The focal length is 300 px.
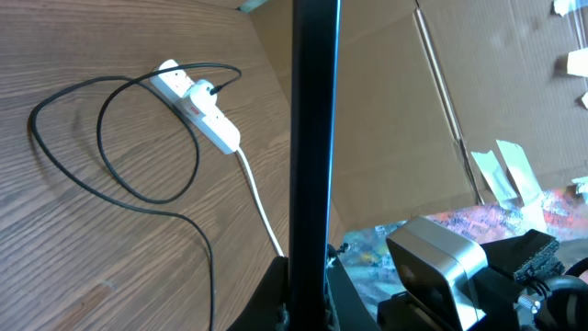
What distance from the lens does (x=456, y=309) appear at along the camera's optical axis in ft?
0.426

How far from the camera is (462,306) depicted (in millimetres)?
130

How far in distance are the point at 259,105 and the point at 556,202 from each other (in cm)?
89.4

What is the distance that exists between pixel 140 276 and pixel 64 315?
8.9 cm

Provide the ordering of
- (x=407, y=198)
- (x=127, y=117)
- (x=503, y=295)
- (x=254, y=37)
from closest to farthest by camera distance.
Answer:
(x=503, y=295) < (x=127, y=117) < (x=254, y=37) < (x=407, y=198)

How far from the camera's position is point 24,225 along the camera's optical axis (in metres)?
0.300

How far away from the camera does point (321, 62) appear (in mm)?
61

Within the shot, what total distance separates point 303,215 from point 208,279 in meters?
0.471

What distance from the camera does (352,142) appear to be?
96.7 cm

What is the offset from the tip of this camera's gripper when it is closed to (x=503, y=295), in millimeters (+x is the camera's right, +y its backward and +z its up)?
(84, -22, -17)

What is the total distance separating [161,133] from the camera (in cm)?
48.8

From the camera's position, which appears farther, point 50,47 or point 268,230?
point 268,230

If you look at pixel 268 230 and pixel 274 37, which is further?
pixel 274 37

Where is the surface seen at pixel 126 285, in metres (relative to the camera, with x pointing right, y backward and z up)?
(-0.210, -0.369, -0.149)

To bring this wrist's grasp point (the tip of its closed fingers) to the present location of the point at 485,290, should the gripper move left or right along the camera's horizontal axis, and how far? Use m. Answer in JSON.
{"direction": "right", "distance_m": 0.080}

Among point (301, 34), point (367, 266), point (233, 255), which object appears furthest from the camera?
point (367, 266)

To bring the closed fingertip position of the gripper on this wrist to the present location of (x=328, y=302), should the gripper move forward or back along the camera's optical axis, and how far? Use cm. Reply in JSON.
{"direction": "back", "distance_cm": 2.7}

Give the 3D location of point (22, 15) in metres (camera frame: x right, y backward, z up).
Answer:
(-0.330, -0.359, 0.183)

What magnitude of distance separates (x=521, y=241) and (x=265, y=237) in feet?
1.834

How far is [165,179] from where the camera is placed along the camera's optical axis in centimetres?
46.8

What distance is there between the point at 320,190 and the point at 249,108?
71.8cm

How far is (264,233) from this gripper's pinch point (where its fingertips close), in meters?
0.571

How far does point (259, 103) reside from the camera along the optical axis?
807 mm

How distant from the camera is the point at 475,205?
0.924 metres

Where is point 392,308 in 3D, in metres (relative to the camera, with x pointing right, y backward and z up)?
(0.060, -0.182, -0.087)

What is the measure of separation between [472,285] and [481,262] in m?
0.011

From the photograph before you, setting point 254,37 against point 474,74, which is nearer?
point 474,74
